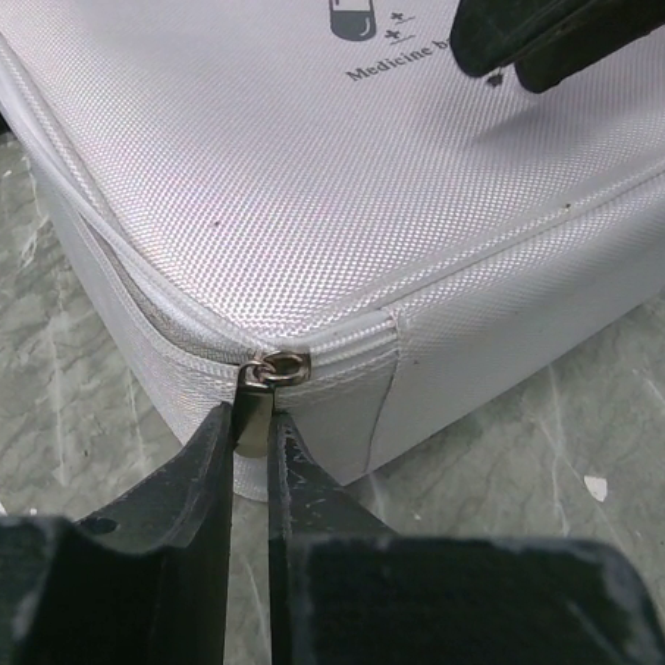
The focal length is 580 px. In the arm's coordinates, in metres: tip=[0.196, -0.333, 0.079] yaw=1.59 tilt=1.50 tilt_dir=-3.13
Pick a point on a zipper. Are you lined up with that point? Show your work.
Zipper: pixel (275, 370)
Spot straight below the gripper: (255, 424)
Error right in the image ≈ 0.004 m
Error up in the image ≈ 0.000 m
Image right, in the arm's axes = (cos(yaw), sin(yaw)) = (cos(1.59), sin(1.59)) = (-0.019, 1.000)
Image up, in the arm's axes = (-sin(yaw), cos(yaw)) = (-1.000, -0.019)
Move = error right × image right + error up × image up = 0.004 × (-0.019, 1.000) + 0.000 × (-1.000, -0.019) = (0.000, 0.004) m
Target = tip + move = (0.196, -0.333) + (0.000, 0.004) = (0.196, -0.329) m
Distance to move = √(0.000² + 0.004²) = 0.004 m
Lined up (within 0.02 m)? 0.004 < 0.02, so yes
